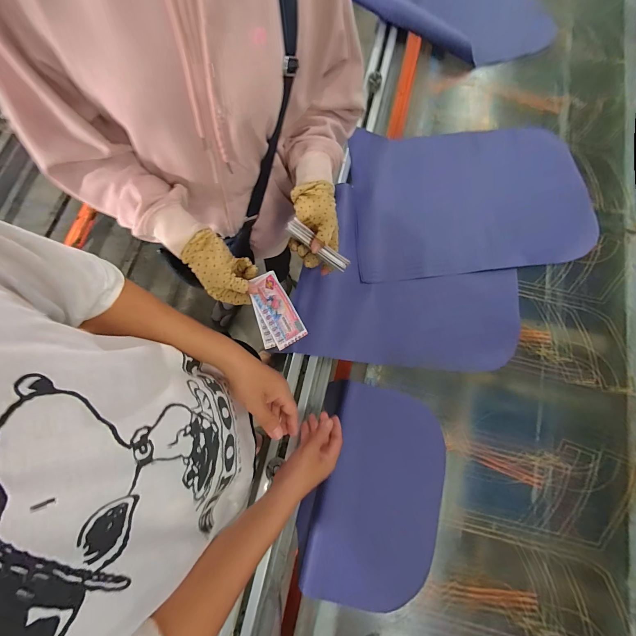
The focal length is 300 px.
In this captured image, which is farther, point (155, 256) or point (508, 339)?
point (155, 256)

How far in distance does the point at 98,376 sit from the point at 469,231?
785 millimetres

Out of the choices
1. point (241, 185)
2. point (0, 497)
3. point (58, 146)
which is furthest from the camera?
point (241, 185)

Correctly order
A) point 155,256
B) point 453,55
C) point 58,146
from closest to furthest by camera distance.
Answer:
point 58,146 < point 453,55 < point 155,256

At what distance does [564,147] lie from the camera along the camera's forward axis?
811mm

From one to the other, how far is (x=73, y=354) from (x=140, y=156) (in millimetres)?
366

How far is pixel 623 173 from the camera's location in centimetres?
76.9

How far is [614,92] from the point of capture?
0.839 meters

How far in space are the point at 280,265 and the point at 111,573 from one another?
3.743ft

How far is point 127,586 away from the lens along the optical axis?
228 mm

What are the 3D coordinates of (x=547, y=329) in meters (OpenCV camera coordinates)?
(0.520, 0.026, 0.683)

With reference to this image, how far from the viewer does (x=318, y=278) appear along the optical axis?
682 mm

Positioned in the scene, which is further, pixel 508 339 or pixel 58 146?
pixel 508 339

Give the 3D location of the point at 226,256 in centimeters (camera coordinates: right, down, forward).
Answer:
(-15.3, -10.2, 50.2)

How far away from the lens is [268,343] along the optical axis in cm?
51.5

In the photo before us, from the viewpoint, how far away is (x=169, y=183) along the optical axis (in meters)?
0.501

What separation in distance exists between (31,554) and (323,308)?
1.792ft

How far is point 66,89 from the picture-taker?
14.99 inches

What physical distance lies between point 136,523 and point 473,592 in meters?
0.625

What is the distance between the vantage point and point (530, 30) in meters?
1.014

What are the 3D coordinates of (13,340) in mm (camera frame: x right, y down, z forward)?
(-198, 15, 196)

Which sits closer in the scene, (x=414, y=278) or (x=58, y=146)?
(x=58, y=146)

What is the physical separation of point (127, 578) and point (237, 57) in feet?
1.813
